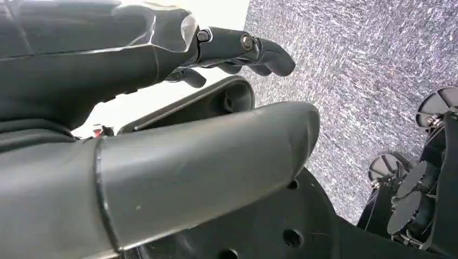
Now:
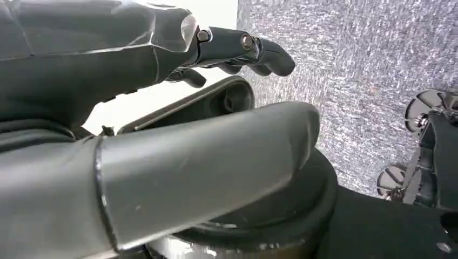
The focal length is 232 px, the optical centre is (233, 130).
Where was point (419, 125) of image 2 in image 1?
[431, 124]
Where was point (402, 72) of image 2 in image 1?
[432, 59]
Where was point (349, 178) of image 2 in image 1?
[344, 155]
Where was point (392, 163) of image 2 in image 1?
[391, 150]
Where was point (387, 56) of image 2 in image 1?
[421, 38]
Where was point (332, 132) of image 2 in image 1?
[338, 107]
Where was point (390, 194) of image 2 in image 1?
[380, 181]
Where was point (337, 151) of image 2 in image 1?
[339, 127]
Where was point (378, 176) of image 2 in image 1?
[373, 160]
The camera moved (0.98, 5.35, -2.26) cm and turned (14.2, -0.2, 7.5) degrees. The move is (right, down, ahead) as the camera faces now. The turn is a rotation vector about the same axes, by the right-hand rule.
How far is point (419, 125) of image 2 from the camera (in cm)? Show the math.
Same point in image 1: (431, 124)
Lens distortion: small
Without the rotation = (431, 124) rotated by (-14.2, 0.2, -7.5) degrees = (436, 156)
Parallax in y = 156 - 125 = 31 px
Pixels from centre = 156 - 130 = 26 px
Depth = (focal length · move down - pixels from centre · move ahead) / parallax = (232 · 5.35 - 26 · (-2.26)) / 31 = (1241.2 - (-58.76)) / 31 = 1299.96 / 31 = 41.9 cm
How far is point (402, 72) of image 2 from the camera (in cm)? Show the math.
Same point in image 1: (432, 59)
Lens distortion: small
Without the rotation = (432, 59) rotated by (-14.2, 0.2, -7.5) degrees = (416, 95)
Parallax in y = 95 - 72 = 23 px
Pixels from centre = 95 - 130 = -35 px
Depth = (focal length · move down - pixels from centre · move ahead) / parallax = (232 · 5.35 - (-35) · (-2.26)) / 23 = (1241.2 - 79.1) / 23 = 1162.1 / 23 = 50.5 cm
